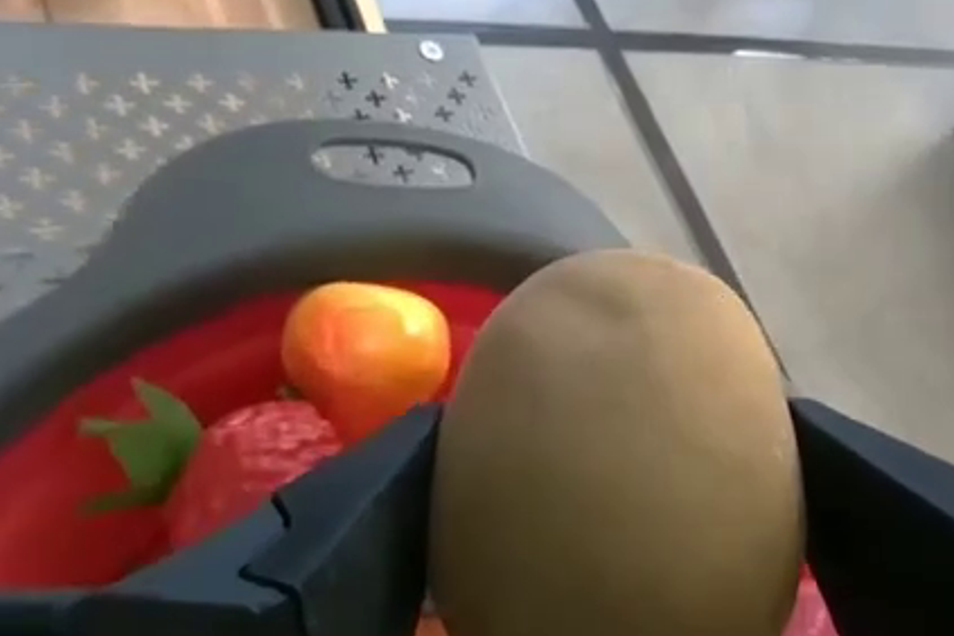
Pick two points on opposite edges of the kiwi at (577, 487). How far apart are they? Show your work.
Actual size ≈ 4.5 cm
Edge pixels: (434, 487), (801, 487)
Size in the image = 801 - 434 = 367 px
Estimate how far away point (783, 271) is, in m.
1.790
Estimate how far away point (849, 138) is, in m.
2.174
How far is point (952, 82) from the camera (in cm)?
262.0
